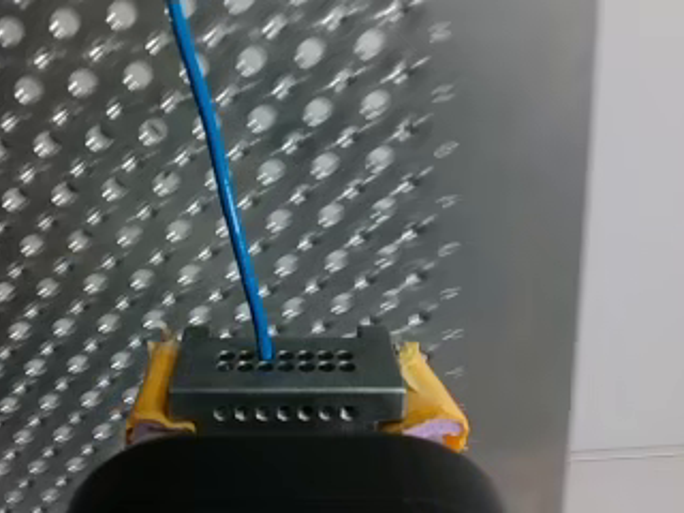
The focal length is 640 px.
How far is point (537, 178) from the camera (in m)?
0.231
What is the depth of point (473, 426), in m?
0.288
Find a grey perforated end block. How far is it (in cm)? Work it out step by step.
Position in the image: (330, 383)
Edges: (174, 379), (400, 379)
Apparent size = 400 − 174 = 226 px
Actual size ≈ 4.0 cm
Depth = focal length × actual size / apparent size = 640 × 4.0 / 226 = 11.3 cm
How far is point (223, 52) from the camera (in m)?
0.218
